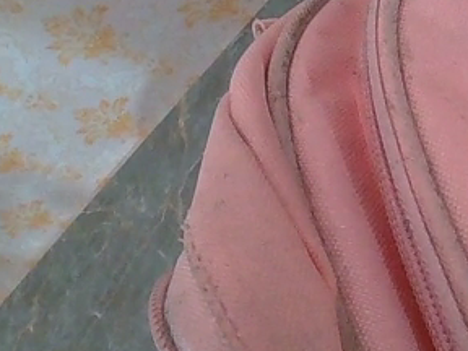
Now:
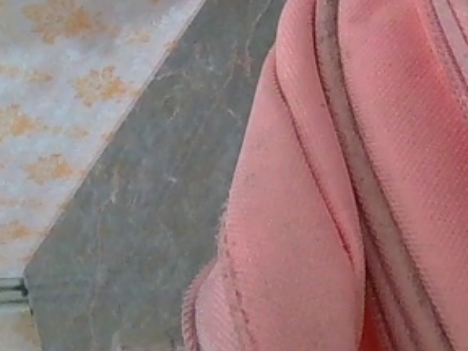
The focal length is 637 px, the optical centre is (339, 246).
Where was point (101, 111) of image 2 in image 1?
[25, 240]
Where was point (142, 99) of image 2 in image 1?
[69, 231]
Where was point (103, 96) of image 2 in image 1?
[28, 227]
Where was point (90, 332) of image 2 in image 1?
out of view
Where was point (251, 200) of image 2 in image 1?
moved
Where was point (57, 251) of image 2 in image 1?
out of view
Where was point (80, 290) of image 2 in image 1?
out of view
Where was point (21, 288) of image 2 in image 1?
out of view
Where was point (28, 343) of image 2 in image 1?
out of view
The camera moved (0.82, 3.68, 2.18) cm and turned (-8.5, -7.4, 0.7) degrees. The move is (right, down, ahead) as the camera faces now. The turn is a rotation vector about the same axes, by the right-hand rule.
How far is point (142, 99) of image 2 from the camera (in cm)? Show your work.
Match in image 1: (69, 231)
Lens distortion: small
With the camera's turn undone = (69, 231) rotated by (8.5, 7.4, -0.7) degrees = (158, 141)
Shift in y = 141 - 99 = 42 px
Pixels from centre = 141 - 246 = -105 px
Depth = (focal length × move down - pixels from centre × move ahead) / shift = (637 × 3.68 - (-105) × 2.18) / 42 = (2344.16 - (-228.9)) / 42 = 2573.06 / 42 = 61.3 cm
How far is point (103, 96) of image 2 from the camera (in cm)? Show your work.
Match in image 1: (28, 227)
Lens distortion: small
With the camera's turn undone = (28, 227) rotated by (8.5, 7.4, -0.7) degrees = (120, 138)
Shift in y = 138 - 96 = 42 px
Pixels from centre = 138 - 246 = -108 px
Depth = (focal length × move down - pixels from centre × move ahead) / shift = (637 × 3.68 - (-108) × 2.18) / 42 = (2344.16 - (-235.44)) / 42 = 2579.6 / 42 = 61.4 cm
